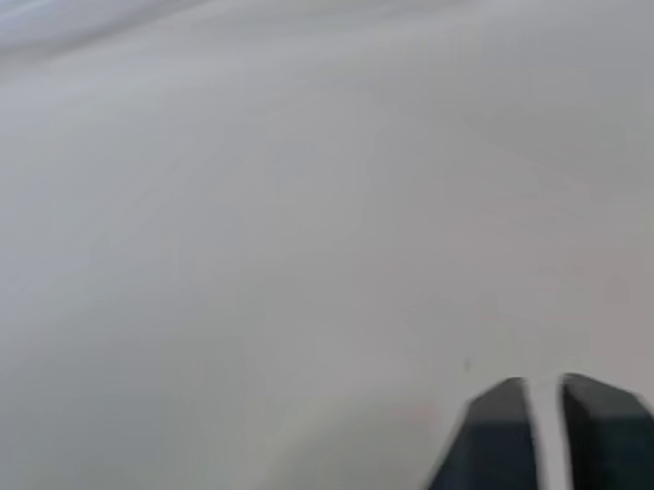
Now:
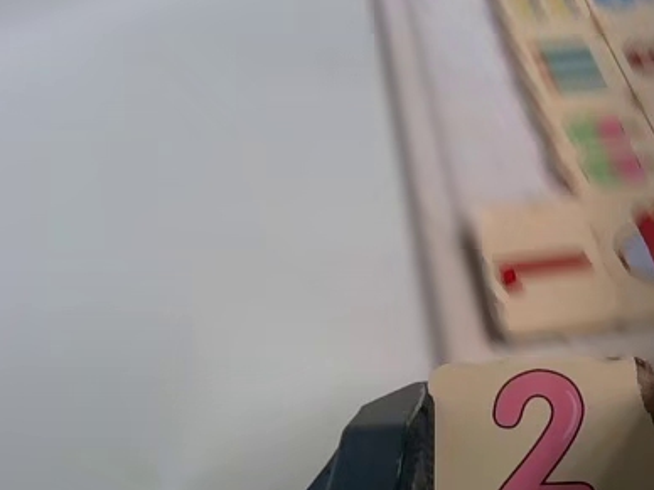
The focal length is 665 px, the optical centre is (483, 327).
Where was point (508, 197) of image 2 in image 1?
out of view
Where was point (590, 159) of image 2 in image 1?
out of view
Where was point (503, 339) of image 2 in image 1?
out of view
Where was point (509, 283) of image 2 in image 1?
out of view
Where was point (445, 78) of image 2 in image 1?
out of view
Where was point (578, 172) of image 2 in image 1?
out of view
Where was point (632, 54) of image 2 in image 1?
out of view
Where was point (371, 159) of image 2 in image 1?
out of view
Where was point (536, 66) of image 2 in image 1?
out of view
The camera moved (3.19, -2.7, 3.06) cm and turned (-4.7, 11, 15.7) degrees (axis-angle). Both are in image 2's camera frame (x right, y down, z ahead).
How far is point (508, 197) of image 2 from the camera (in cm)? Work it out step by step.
Same point in image 1: out of view, so can't triangulate
Estimated depth: about 16.4 cm
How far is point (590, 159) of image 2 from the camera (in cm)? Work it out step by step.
Same point in image 1: out of view, so can't triangulate
Estimated depth: about 17.1 cm
